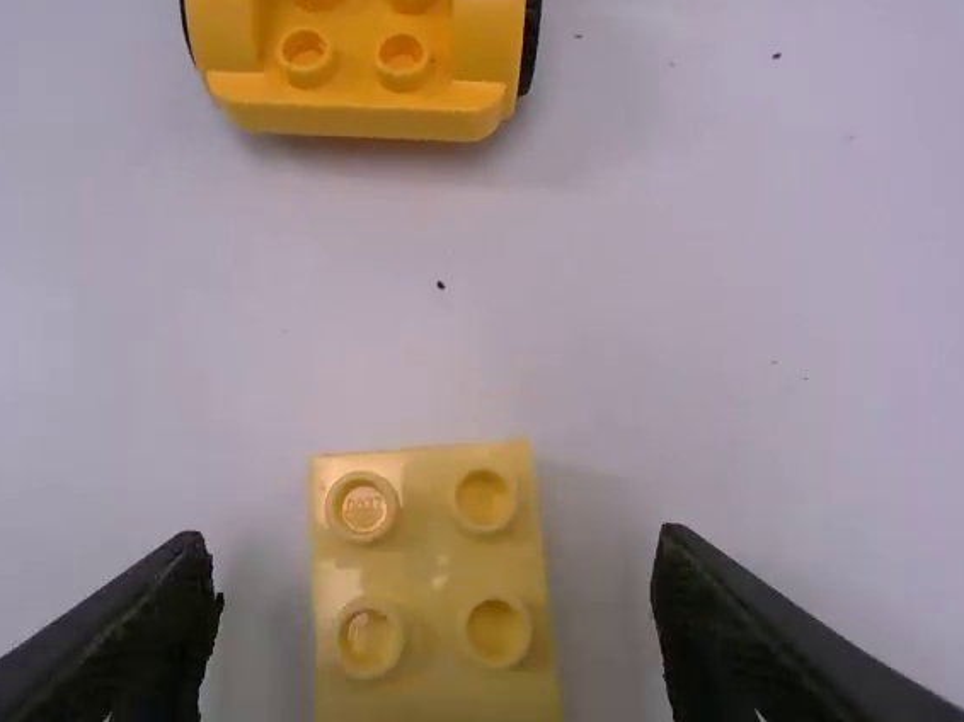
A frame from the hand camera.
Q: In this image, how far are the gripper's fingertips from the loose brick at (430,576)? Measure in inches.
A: 0.3
